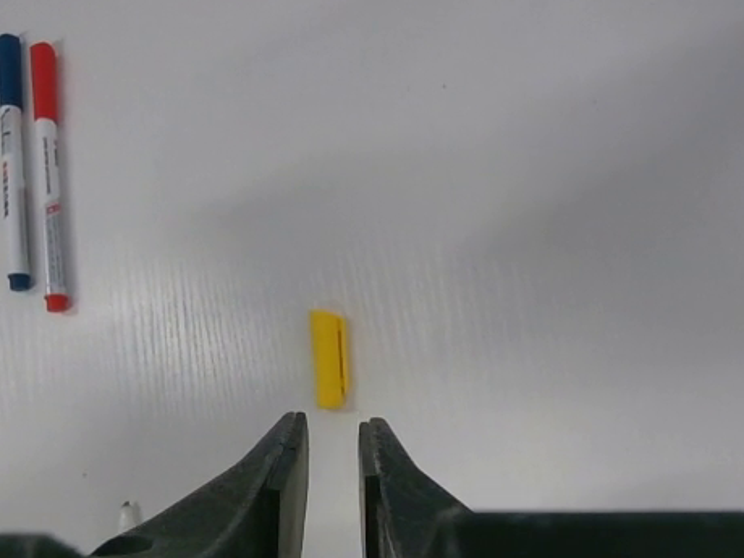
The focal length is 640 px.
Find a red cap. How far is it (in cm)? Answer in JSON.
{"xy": [42, 54], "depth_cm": 32.9}
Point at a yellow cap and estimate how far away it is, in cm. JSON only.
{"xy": [330, 337], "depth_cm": 26.8}
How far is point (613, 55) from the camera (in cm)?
24.7
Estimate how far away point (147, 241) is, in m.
0.31
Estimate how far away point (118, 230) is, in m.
0.31
